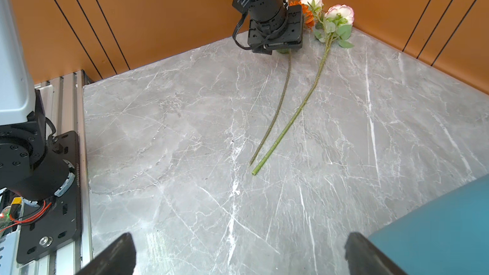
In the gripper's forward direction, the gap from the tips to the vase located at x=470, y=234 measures 0.8 inches.
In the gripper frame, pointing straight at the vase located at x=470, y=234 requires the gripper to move down.
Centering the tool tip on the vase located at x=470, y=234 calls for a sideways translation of 5.3 inches right.
